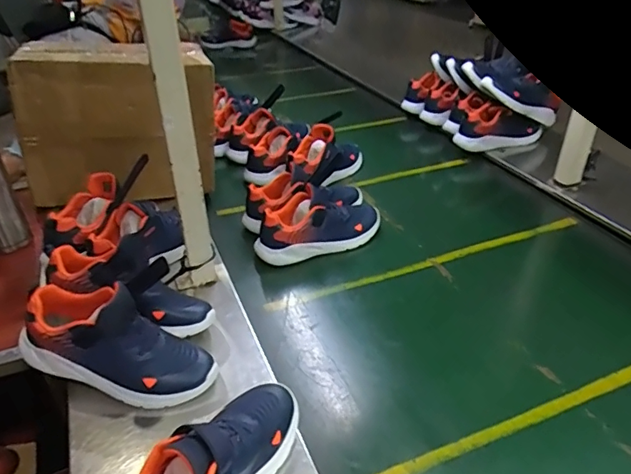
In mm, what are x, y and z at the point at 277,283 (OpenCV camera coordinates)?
(-73, 89, 946)

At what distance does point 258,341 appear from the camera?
0.755 metres

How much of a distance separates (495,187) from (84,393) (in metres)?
1.132

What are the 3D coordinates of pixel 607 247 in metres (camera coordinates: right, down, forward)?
(0.617, 0.022, 1.040)

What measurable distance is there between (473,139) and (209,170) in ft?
2.284

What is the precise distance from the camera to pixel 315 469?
1.911 feet

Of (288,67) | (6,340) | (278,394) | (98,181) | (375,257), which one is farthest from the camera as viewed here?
(288,67)

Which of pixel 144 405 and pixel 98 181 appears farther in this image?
pixel 98 181

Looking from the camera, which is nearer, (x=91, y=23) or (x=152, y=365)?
(x=152, y=365)

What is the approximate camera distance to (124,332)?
2.050 feet

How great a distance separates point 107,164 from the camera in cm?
103.2

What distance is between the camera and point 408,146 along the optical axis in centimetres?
162.1

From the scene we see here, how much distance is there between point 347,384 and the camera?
2.384 feet

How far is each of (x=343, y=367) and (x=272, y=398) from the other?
0.174 meters

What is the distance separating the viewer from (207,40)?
222.5cm

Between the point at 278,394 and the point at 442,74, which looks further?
the point at 442,74

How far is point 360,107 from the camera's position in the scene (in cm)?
190.0

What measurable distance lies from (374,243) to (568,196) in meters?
0.483

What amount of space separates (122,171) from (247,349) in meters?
0.557

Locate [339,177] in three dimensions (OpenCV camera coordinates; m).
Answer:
(0.061, -0.151, 1.246)

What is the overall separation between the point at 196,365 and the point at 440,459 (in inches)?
13.39

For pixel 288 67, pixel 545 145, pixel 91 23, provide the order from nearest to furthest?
pixel 545 145 → pixel 91 23 → pixel 288 67

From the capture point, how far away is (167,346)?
0.667m
